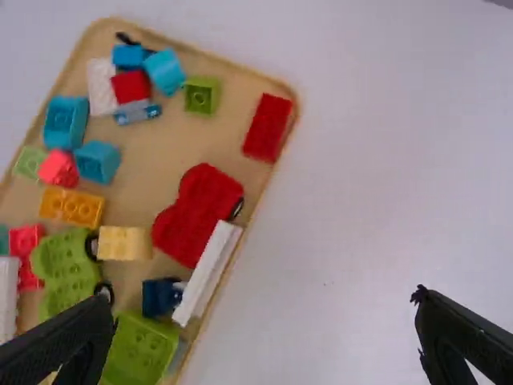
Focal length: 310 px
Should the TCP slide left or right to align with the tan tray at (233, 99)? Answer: left
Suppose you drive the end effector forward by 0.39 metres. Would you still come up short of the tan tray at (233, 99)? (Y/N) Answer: N
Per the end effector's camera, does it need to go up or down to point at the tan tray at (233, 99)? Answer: up
